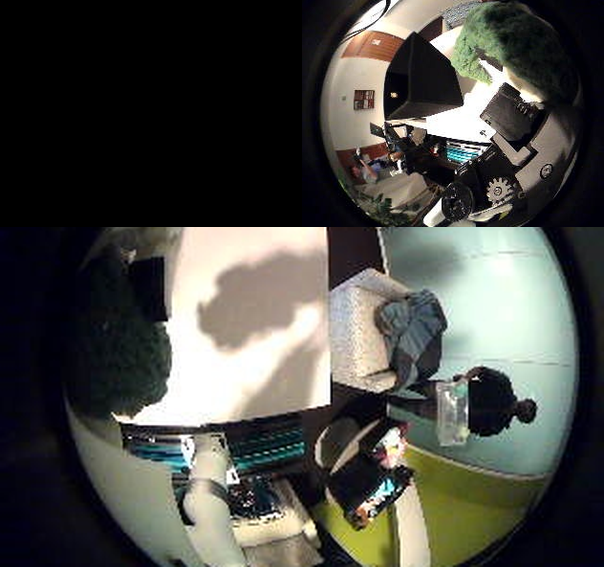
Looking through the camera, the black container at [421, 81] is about 14 cm away.
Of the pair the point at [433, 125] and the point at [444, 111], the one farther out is the point at [433, 125].
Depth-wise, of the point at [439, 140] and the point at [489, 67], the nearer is the point at [489, 67].
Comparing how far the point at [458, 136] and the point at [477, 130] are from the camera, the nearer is the point at [477, 130].
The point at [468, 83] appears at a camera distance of 34 cm.
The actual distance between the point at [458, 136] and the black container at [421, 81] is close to 33 cm.
